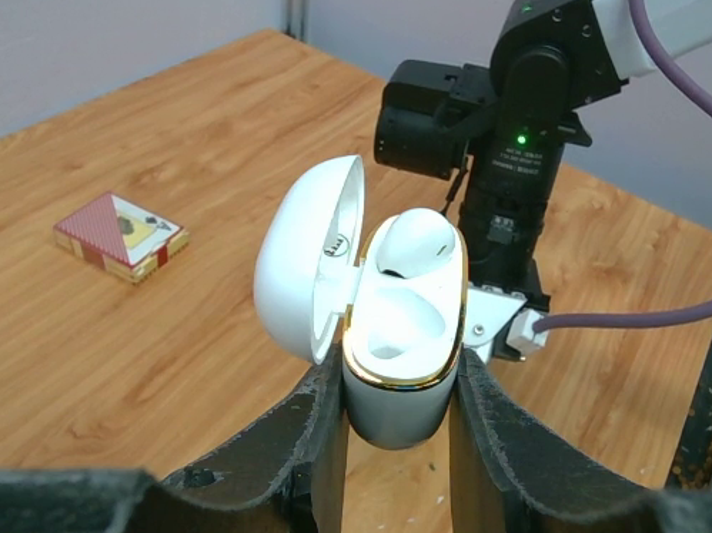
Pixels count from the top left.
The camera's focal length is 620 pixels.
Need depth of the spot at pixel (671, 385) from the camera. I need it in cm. It's about 51.7 cm away.
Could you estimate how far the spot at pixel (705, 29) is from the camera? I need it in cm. It's 29.7 cm away.
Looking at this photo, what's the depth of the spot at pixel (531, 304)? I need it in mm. Its depth is about 401 mm.
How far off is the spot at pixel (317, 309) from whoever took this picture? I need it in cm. Estimated at 11.2 cm.
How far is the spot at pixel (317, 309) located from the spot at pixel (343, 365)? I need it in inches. Roughly 0.7 in.
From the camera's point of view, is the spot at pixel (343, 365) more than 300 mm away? No
